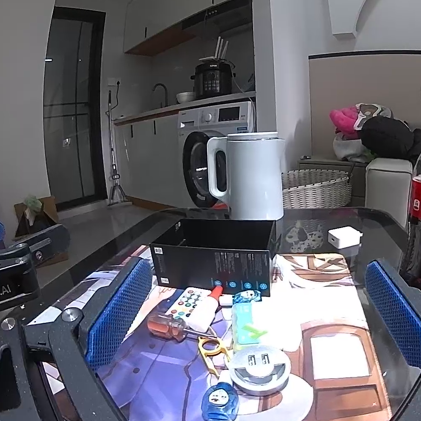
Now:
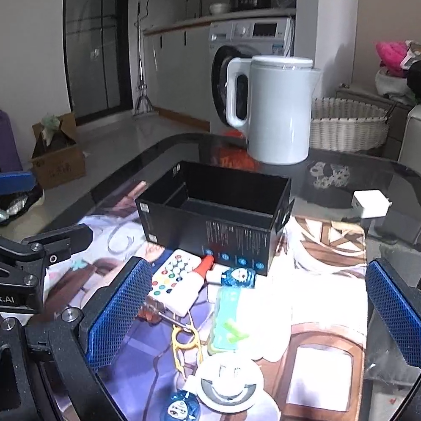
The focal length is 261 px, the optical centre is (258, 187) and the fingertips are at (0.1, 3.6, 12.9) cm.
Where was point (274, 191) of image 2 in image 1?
[263, 233]
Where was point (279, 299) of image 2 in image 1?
[285, 307]
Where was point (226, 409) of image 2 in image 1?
[263, 387]
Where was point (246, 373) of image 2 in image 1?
[274, 357]
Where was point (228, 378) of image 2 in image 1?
[258, 364]
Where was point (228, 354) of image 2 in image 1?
[253, 346]
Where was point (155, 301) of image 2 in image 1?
[178, 321]
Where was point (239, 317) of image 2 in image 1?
[255, 321]
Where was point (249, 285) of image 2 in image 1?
[257, 300]
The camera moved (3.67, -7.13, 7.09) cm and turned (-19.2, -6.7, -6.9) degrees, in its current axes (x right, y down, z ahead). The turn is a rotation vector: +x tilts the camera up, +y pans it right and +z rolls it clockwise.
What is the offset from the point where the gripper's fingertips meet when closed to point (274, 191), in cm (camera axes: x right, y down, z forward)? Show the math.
Match in image 1: (263, 233)
Lens distortion: small
Corrected for the turn = (263, 233) rotated by (19.2, 6.7, 6.9) degrees = (294, 147)
Parallax in y = 147 - 191 = -44 px
Pixels from centre = 147 - 187 = -40 px
Depth = (focal length * move down - pixels from centre * move ahead) / parallax = (261 * (-7.13) - (-40) * 7.09) / (-44) = (-1860.93 - (-283.6)) / (-44) = -1577.33 / (-44) = 35.8 cm
Right of the camera = (x - centre x) * depth / focal length = (274 - 258) * 35.8 / 261 = 2.2 cm
Down from the camera = (y - centre y) * depth / focal length = (191 - 187) * 35.8 / 261 = 0.5 cm
Offset = (right, down, depth) - fingertips = (2.2, 0.5, 35.8) - (0.1, 3.6, 12.9) = (2.1, -3.1, 22.9) cm
Between the fingers? no
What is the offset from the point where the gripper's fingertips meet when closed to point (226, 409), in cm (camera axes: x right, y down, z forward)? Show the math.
Match in image 1: (263, 387)
Lens distortion: too large to triangulate
Depth by eye: about 15.0 cm
Right of the camera: about -2.6 cm
Down from the camera: about 17.8 cm
Offset = (right, down, depth) - fingertips = (-2.6, 17.8, 15.0) - (0.1, 3.6, 12.9) = (-2.7, 14.2, 2.1) cm
Between the fingers? no
